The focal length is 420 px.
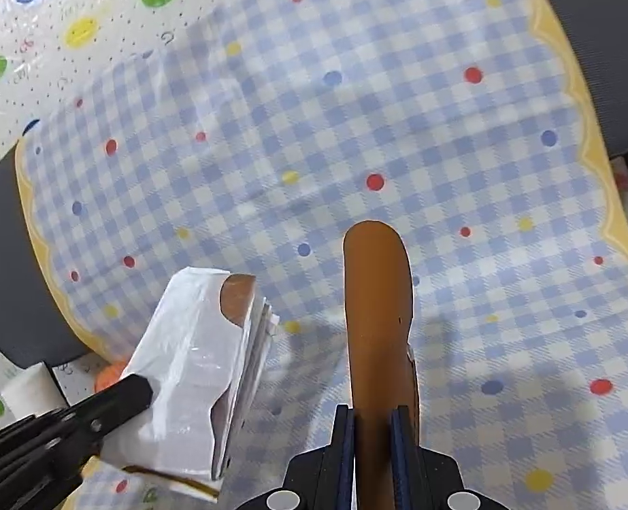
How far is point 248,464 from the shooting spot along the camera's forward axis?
27.1 centimetres

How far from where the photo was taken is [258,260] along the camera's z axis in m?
0.391

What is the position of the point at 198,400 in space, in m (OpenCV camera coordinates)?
(-0.060, 0.071, 0.196)

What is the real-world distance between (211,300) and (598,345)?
0.832 ft

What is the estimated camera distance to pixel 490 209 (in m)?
0.349

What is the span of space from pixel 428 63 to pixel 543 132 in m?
0.116

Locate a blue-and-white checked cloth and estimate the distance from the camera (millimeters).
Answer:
[434, 180], 352 millimeters

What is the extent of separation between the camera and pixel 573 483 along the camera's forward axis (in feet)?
0.523

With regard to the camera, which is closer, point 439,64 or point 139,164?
point 439,64

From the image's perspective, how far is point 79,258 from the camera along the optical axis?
40.8 cm

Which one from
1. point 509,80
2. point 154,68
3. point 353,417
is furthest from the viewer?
point 154,68

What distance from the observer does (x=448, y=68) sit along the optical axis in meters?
0.323

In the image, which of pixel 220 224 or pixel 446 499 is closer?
pixel 446 499

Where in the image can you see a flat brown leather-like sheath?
(379, 316)

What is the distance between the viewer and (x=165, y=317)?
9.02 inches

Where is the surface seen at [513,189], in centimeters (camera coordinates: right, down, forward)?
(17.3, -6.3, 33.9)

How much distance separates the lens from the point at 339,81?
1.128 ft

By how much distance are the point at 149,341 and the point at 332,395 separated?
147mm

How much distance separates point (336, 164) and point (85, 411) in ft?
0.906
